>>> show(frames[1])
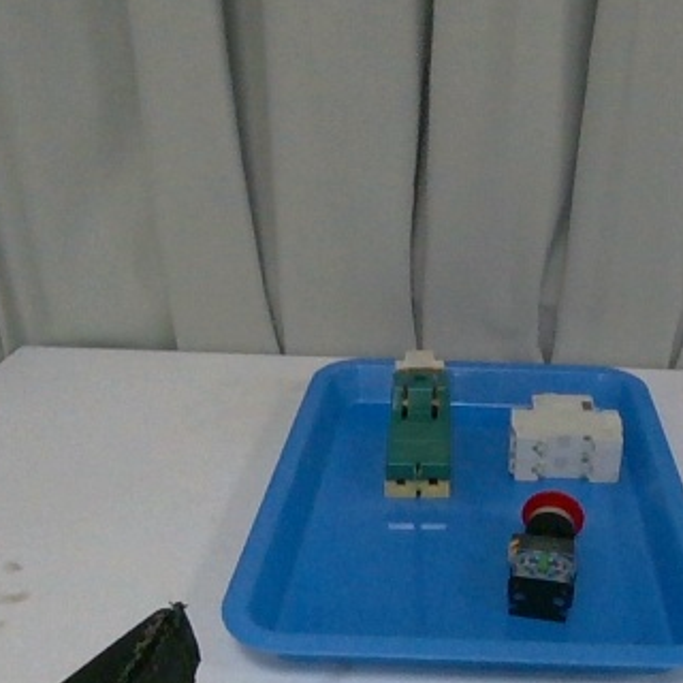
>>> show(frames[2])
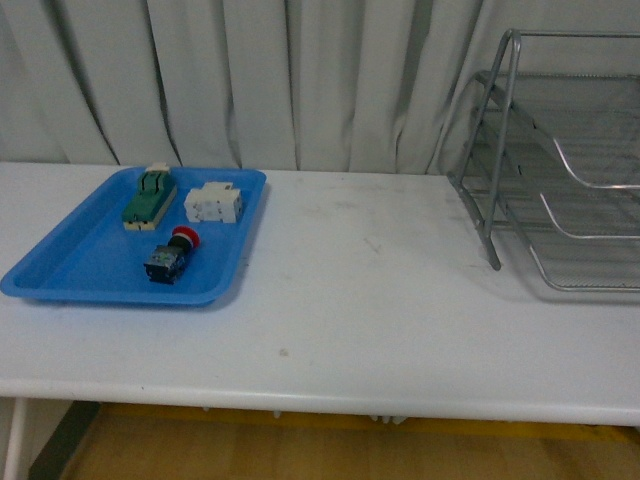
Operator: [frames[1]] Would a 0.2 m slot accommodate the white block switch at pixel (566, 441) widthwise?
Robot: yep
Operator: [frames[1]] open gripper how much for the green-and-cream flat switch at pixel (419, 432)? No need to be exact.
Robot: My estimate is 0.04 m.
